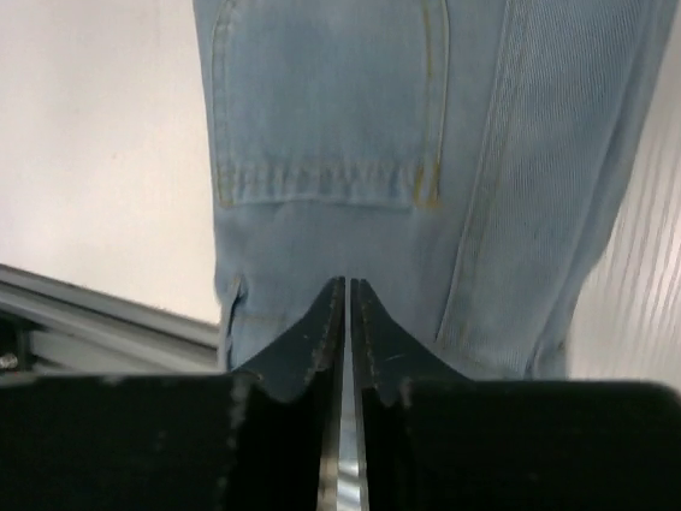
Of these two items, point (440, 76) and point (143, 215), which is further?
point (143, 215)

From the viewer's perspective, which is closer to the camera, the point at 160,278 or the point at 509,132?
the point at 509,132

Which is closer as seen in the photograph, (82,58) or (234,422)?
(234,422)

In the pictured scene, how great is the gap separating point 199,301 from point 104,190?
0.375 ft

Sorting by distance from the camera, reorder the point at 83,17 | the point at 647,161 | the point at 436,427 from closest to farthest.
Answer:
the point at 436,427, the point at 647,161, the point at 83,17

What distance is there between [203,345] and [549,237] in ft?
0.760

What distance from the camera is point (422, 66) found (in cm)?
22.1

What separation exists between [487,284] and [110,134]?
0.281 metres

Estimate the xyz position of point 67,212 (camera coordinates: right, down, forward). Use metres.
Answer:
(-0.213, -0.034, 0.356)

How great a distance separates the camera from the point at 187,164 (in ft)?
0.999

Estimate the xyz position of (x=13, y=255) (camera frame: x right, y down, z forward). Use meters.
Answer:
(-0.278, 0.000, 0.387)

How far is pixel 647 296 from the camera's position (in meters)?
0.214

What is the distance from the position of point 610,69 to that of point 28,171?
409 millimetres

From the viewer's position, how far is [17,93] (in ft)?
1.200

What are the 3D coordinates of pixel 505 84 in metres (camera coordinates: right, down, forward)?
(0.075, -0.078, 0.206)

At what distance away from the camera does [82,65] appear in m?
0.332

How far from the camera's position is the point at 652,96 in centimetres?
19.9

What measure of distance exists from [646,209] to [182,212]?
0.890 feet

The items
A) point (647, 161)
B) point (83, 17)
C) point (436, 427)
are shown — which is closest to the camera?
point (436, 427)

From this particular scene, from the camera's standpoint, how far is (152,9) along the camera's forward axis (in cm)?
29.6

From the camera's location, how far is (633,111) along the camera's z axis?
20.0cm

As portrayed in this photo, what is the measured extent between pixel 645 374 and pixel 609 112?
0.127m

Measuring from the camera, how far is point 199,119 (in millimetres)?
294
